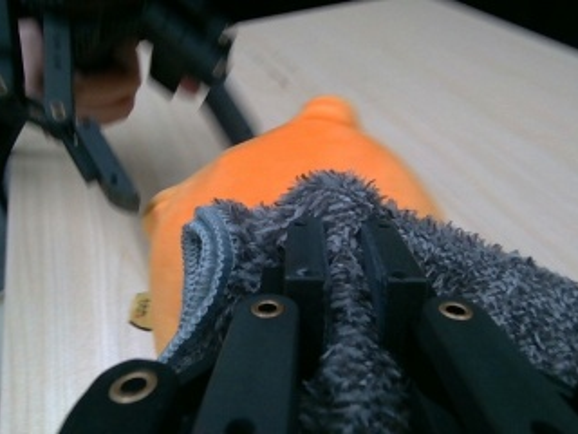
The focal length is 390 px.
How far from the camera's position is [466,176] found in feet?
0.979

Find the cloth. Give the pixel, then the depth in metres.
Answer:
[457, 272], 0.094 metres

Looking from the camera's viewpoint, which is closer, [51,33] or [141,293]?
[51,33]

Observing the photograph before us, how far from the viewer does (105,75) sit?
21.4 cm

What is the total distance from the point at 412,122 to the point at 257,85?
0.168m

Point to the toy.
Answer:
(279, 170)

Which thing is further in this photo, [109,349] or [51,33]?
[109,349]

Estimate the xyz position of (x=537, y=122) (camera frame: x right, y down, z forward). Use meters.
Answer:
(0.227, -0.087, 0.350)

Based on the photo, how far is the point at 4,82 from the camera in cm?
15.9

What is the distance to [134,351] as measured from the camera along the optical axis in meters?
0.207

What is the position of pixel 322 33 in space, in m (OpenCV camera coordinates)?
(0.045, -0.244, 0.521)

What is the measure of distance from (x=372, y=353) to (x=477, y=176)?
0.874ft

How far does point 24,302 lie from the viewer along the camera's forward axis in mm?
232

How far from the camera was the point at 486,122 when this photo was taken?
353mm

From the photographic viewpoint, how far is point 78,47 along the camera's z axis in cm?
19.3

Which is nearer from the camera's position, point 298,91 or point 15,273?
point 15,273

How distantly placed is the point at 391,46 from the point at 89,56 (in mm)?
387

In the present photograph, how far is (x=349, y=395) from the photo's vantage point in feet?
0.218

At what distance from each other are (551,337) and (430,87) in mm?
370
